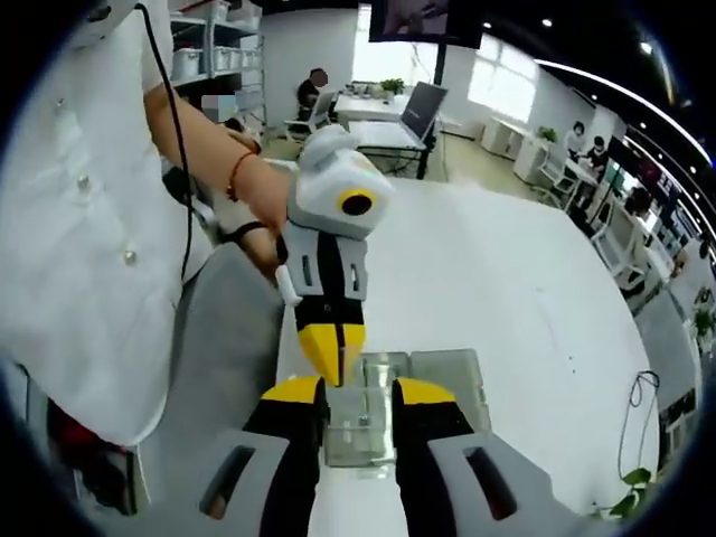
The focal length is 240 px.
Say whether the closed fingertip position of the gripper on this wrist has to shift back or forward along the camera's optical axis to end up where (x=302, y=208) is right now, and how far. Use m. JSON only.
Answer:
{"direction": "forward", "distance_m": 0.044}

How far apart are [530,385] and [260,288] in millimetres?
517

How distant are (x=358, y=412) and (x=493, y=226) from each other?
2.070ft

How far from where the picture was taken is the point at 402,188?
2.369ft

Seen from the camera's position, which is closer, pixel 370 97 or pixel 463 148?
pixel 370 97

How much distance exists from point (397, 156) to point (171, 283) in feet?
9.906

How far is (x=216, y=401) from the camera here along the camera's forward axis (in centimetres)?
22.8

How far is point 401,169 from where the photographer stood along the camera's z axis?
245.4 centimetres

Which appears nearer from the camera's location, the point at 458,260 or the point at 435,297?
the point at 435,297

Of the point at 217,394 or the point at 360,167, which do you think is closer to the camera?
the point at 360,167

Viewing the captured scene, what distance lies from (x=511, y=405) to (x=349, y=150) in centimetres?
43.9

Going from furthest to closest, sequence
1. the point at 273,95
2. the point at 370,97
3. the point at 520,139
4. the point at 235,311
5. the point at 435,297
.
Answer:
the point at 520,139 > the point at 273,95 > the point at 370,97 > the point at 435,297 > the point at 235,311

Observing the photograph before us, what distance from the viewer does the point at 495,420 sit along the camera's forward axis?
0.281 m

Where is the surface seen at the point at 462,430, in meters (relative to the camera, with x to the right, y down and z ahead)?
(0.035, 0.053, 0.061)

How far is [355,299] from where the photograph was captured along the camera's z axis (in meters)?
0.193

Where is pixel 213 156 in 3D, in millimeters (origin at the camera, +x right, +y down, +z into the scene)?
(-184, -148, 231)

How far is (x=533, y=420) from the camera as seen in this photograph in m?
0.270

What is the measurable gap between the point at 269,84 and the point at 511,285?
168.46 inches

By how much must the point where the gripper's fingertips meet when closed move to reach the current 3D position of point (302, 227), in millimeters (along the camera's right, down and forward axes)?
(-50, -99, 63)

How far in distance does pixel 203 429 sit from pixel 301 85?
3.846 metres

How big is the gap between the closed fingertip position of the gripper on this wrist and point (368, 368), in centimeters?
23.1

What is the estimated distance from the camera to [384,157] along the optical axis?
269.6 centimetres

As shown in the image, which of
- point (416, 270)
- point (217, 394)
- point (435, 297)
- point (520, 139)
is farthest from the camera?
point (520, 139)

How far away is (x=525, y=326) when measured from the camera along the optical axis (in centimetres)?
40.2

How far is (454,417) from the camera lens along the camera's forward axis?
0.224 feet

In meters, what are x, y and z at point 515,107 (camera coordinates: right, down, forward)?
(3.254, -3.444, 3.194)

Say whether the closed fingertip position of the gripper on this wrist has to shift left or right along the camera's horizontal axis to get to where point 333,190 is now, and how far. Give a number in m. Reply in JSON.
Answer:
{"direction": "left", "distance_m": 0.022}
